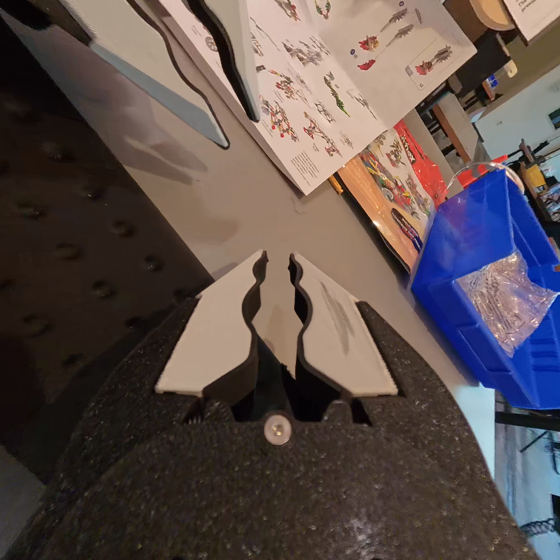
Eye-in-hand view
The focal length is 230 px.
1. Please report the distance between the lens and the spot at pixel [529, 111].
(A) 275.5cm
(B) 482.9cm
B
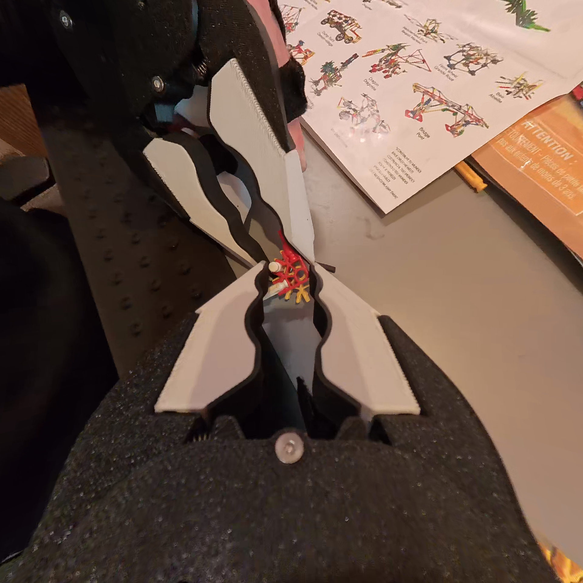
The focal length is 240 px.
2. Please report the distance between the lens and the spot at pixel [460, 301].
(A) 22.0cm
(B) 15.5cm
B
